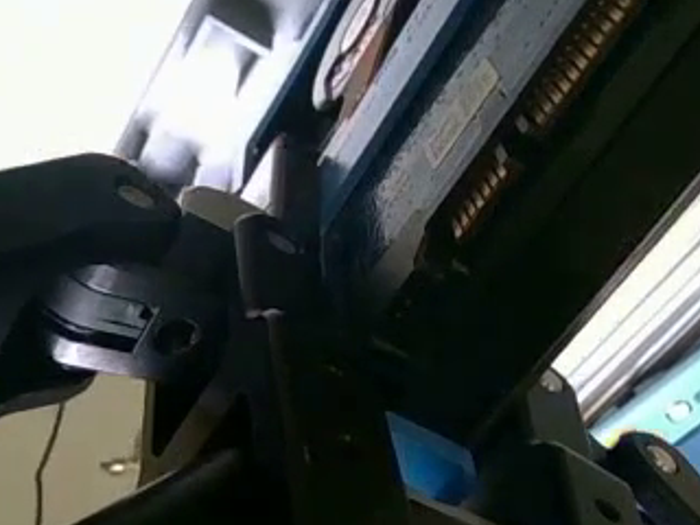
**Question:** What's the camera's distance to pixel x=353, y=232? Tell me briefly.
**Answer:** Looks like 125 millimeters.

**Question:** Determine the additional camera distance of pixel x=222, y=195 over pixel x=95, y=298. Tell me briefly.
**Answer:** by 25 millimeters

**Question:** So is pixel x=370, y=213 further from the camera than 80 millimeters, would you say? Yes or no?
**Answer:** Yes

**Question:** Is pixel x=368, y=327 less than 200 millimeters from the camera? Yes or no?
**Answer:** Yes

**Question:** Guess how far pixel x=418, y=14 is from the lens. Tell me briefly.
**Answer:** 132 millimeters, roughly.

